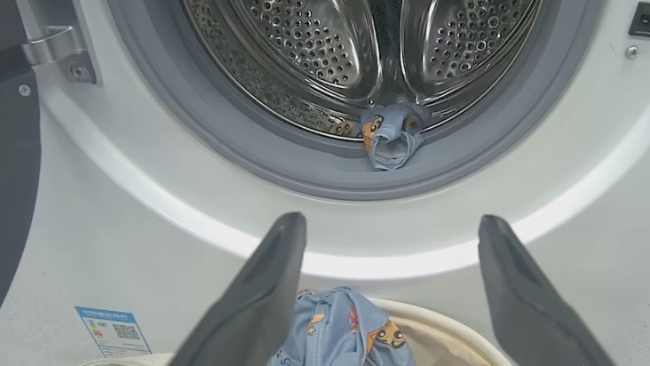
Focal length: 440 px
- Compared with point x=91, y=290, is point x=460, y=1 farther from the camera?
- Yes
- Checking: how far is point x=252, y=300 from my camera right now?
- It's roughly 84 mm from the lens.
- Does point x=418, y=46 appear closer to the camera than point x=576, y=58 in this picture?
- No
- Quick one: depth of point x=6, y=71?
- 306 mm.
